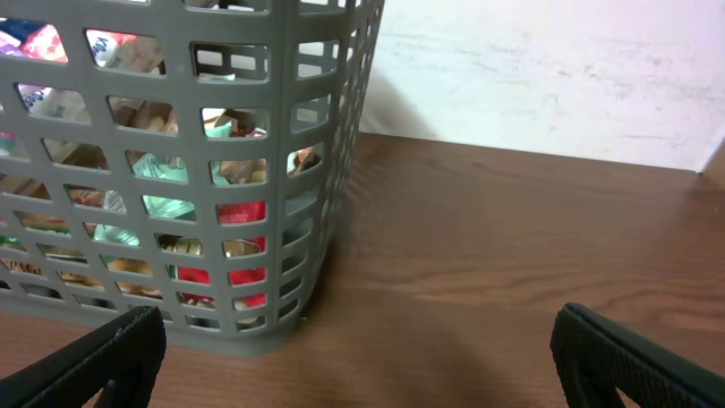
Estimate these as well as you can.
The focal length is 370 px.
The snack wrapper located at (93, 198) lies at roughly 0.18 m from the camera.
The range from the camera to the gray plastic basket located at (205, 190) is 0.16 m.
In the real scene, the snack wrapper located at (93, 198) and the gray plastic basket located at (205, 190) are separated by 0.07 m, point to point.
